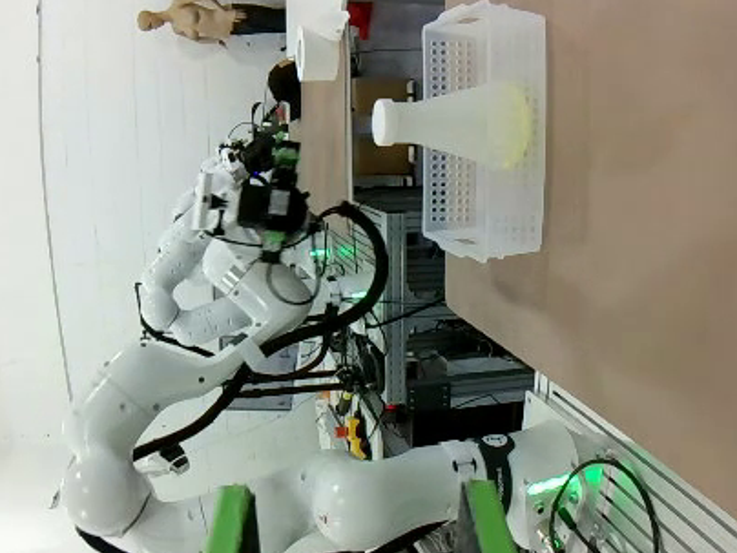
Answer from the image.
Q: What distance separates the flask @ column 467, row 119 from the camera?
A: Maybe 2.3 feet.
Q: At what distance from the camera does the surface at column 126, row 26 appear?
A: Somewhere near 13.5 feet.
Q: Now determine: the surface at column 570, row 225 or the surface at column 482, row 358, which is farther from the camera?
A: The surface at column 482, row 358, by depth.
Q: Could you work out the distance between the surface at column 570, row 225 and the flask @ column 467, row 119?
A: Somewhere around 0.5 feet.
